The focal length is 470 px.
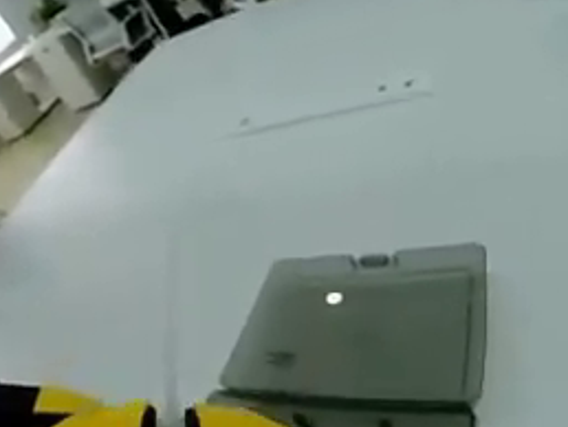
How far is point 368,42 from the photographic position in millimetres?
660

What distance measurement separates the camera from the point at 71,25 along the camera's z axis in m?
3.271

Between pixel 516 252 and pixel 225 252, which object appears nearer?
pixel 516 252

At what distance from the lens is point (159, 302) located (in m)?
0.426

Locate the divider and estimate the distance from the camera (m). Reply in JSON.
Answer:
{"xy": [175, 320], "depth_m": 0.401}

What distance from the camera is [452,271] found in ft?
0.974

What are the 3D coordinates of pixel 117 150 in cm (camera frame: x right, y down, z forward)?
(-28.3, -10.8, 75.7)

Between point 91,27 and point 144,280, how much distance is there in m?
3.471

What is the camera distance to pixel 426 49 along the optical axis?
0.575 m

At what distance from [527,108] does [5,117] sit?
4841 mm

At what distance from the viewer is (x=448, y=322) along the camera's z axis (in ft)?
0.890

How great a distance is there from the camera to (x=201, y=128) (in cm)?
67.4

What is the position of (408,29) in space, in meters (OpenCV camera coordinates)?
(0.195, -0.264, 0.638)

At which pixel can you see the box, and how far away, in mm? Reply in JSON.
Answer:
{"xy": [357, 331], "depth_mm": 294}

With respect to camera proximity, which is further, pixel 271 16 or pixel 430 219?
pixel 271 16

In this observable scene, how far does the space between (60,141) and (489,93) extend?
3.680m

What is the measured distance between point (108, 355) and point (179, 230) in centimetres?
16.4

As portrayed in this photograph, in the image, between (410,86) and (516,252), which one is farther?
(410,86)

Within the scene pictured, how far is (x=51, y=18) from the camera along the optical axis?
3.655 meters
